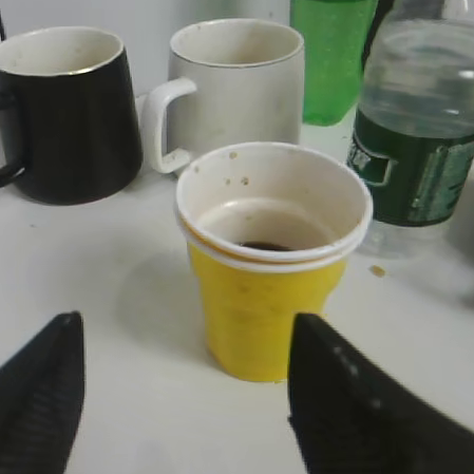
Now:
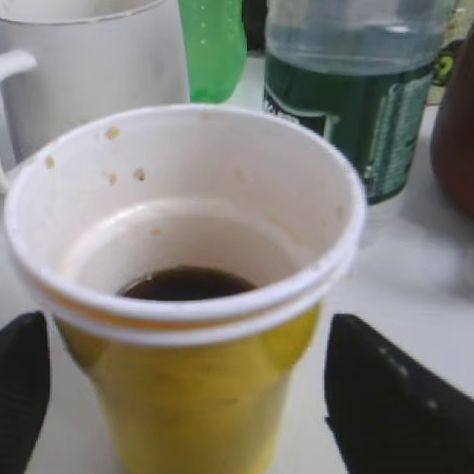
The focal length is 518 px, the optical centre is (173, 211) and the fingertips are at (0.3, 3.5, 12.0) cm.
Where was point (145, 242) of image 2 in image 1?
[241, 223]
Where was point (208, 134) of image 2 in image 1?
[290, 163]
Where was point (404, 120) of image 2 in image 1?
[448, 171]
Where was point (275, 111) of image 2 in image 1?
[356, 148]
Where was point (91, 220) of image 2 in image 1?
[213, 203]
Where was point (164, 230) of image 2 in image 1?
[254, 217]
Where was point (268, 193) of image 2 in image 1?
[323, 204]
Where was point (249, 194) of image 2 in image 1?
[311, 203]
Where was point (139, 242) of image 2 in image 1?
[238, 222]
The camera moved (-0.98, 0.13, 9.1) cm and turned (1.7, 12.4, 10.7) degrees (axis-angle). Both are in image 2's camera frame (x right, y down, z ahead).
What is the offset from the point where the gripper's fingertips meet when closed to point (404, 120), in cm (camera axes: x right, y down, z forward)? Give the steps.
Match in image 1: (448, 171)
Lens distortion: small
Without the rotation = (448, 171) rotated by (-1.7, -12.4, -10.7) degrees = (308, 153)
Parallax in x = 308 - 404 = -96 px
Pixels from centre = 308 - 173 = 135 px
Depth = (focal length * move right - pixels from centre * move ahead) / parallax = (518 * (-0.98) - 135 * 9.1) / (-96) = (-507.64 - 1228.5) / (-96) = -1736.14 / (-96) = 18.1 cm
Right of the camera = (x - centre x) * depth / focal length = (404 - 173) * 18.1 / 518 = 8.1 cm
Down from the camera = (y - centre y) * depth / focal length = (120 - 211) * 18.1 / 518 = -3.2 cm
From the fingertips = (right, down, depth) - fingertips = (8.1, -3.2, 18.1) - (0.3, 3.5, 12.0) = (7.8, -6.7, 6.1) cm
Would the fingertips close on that exact spot? no
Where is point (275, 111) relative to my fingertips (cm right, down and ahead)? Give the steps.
Match in image 1: (356, 148)
Lens distortion: small
Without the rotation = (356, 148) rotated by (-1.7, -12.4, -10.7) degrees = (225, 145)
Parallax in x = 225 - 275 = -50 px
Pixels from centre = 225 - 173 = 52 px
Depth = (focal length * move right - pixels from centre * move ahead) / parallax = (518 * (-0.98) - 52 * 9.1) / (-50) = (-507.64 - 473.2) / (-50) = -980.84 / (-50) = 19.6 cm
Right of the camera = (x - centre x) * depth / focal length = (275 - 173) * 19.6 / 518 = 3.9 cm
Down from the camera = (y - centre y) * depth / focal length = (111 - 211) * 19.6 / 518 = -3.8 cm
From the fingertips = (right, down, depth) - fingertips = (3.9, -3.8, 19.6) - (0.3, 3.5, 12.0) = (3.6, -7.3, 7.6) cm
Would the fingertips close on that exact spot? no
